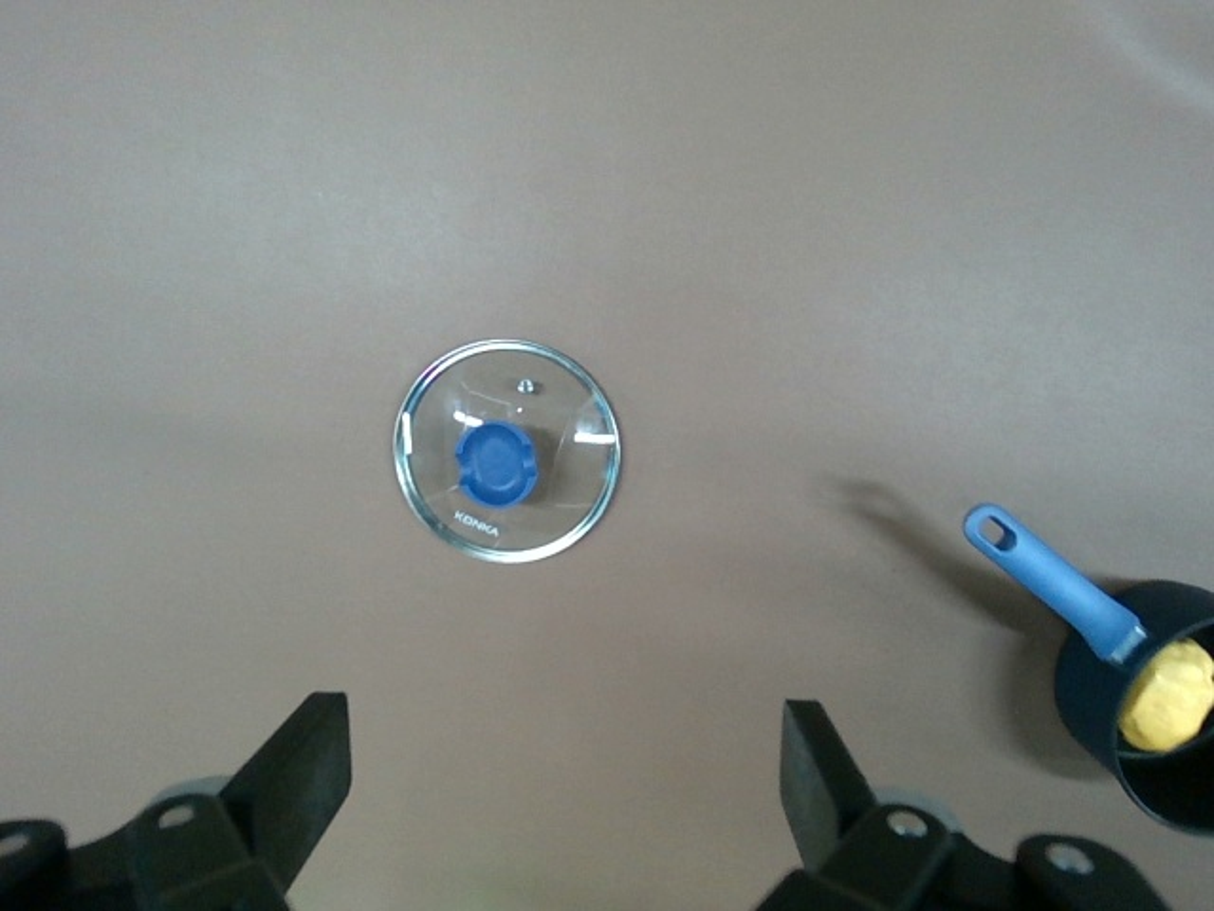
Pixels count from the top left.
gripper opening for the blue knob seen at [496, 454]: 5.4 centimetres.
